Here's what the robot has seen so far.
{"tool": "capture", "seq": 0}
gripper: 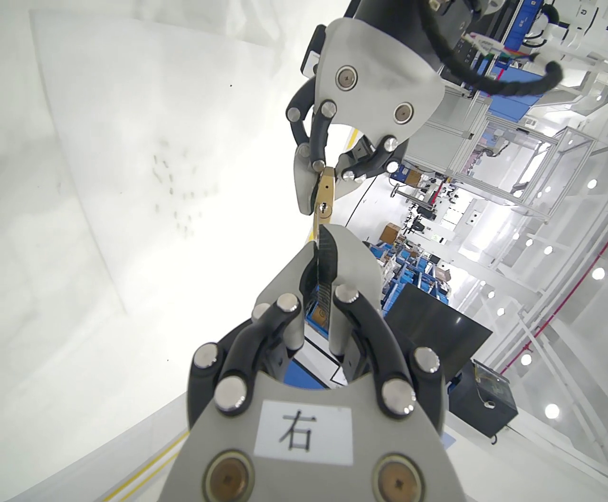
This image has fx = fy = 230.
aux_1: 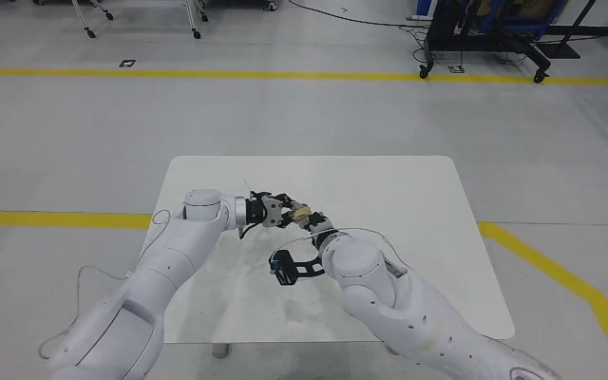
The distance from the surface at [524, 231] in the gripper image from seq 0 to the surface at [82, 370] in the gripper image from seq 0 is 786.7 centimeters.
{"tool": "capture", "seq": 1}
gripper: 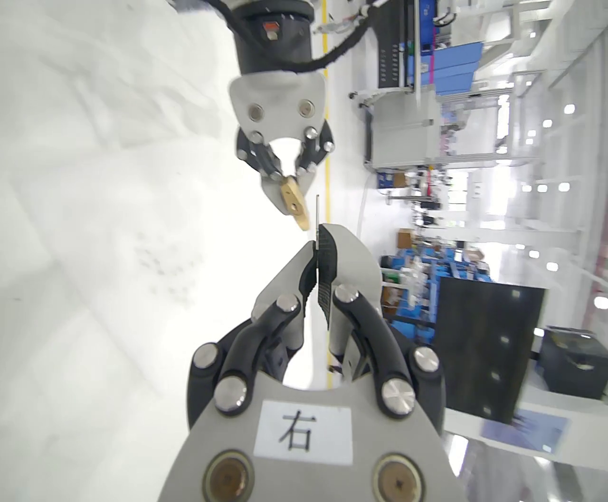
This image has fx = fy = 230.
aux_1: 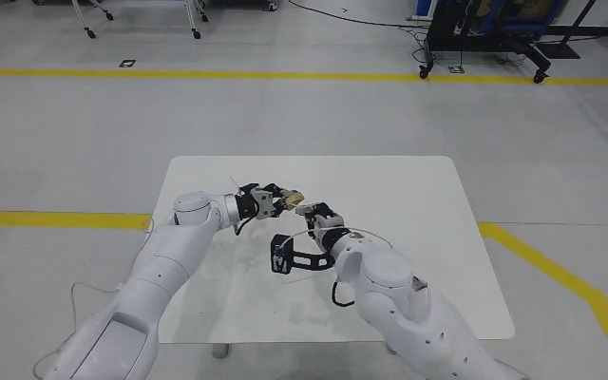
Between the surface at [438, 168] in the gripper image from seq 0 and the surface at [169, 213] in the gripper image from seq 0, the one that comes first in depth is the surface at [169, 213] in the gripper image from seq 0.
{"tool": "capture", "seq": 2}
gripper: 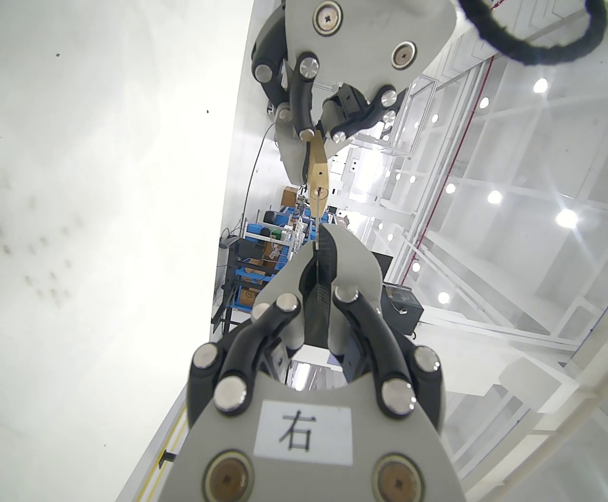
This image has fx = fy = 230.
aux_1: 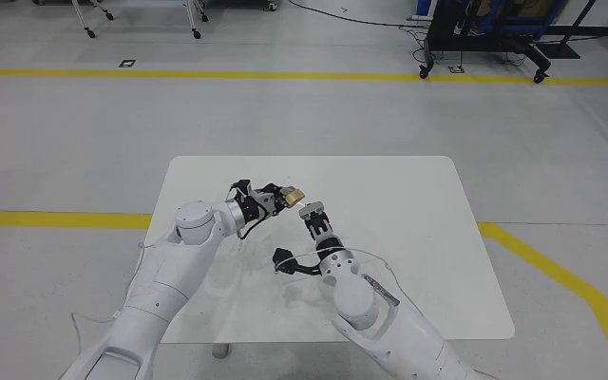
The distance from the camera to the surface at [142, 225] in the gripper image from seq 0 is 23.4 centimeters.
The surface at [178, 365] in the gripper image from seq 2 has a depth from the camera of 44.9 centimeters.
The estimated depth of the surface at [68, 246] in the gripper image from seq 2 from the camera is 16.7 centimeters.
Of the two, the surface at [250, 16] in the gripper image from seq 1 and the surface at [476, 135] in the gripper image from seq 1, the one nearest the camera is the surface at [250, 16] in the gripper image from seq 1.
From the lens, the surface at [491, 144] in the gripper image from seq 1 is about 260.4 centimeters away.
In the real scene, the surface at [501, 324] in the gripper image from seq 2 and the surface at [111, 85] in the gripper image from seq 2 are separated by 622.1 centimeters, point to point.
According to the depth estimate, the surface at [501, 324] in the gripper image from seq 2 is 448.5 centimeters from the camera.
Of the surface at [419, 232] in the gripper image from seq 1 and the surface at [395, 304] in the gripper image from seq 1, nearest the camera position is the surface at [395, 304] in the gripper image from seq 1.
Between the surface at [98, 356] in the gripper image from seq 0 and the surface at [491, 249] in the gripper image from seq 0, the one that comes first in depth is the surface at [98, 356] in the gripper image from seq 0.
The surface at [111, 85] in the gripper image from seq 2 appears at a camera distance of 16.7 centimeters.
